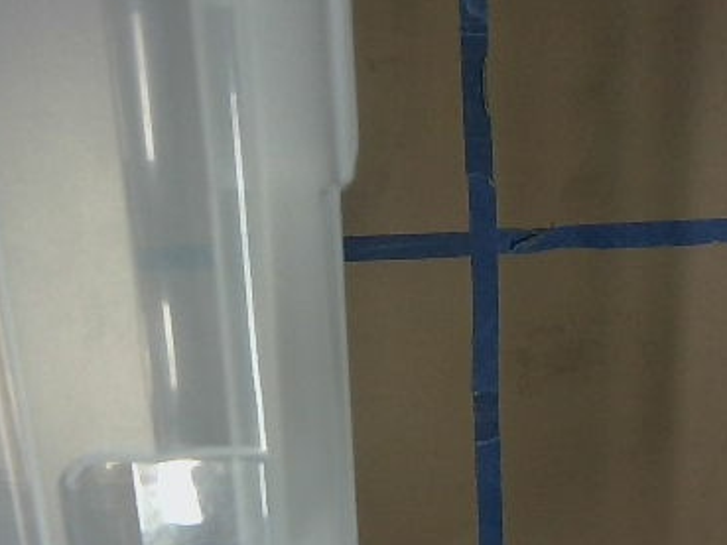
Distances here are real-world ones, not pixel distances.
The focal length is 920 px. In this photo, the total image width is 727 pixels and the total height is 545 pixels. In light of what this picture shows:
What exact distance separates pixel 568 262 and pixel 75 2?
196 mm

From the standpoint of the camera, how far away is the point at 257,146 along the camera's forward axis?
1.071 ft

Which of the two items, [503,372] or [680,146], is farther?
[503,372]

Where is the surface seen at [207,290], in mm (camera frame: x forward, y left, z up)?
(344, 57, -6)

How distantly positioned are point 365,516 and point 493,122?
17.0 centimetres

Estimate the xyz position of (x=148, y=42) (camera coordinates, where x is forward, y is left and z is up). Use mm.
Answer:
(316, 73, 79)

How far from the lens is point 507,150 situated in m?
0.326

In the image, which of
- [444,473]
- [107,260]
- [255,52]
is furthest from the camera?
[444,473]

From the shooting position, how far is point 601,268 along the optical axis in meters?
0.339

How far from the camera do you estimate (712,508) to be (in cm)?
37.1

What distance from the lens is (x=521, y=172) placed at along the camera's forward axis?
1.075 feet

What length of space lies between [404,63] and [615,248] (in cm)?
10.4

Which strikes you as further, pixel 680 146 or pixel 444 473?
pixel 444 473

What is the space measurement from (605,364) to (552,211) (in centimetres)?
6.6

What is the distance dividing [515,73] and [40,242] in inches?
7.16

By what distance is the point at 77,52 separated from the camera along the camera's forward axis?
12.54 inches

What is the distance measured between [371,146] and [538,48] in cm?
6.8

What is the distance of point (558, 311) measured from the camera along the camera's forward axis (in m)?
0.346

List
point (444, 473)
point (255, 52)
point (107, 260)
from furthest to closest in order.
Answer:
point (444, 473)
point (107, 260)
point (255, 52)

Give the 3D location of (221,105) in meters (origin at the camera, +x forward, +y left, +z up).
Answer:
(0.322, 0.049, 0.059)

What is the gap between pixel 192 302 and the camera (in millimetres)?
345

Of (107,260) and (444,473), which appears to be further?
(444,473)

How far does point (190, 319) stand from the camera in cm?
34.8
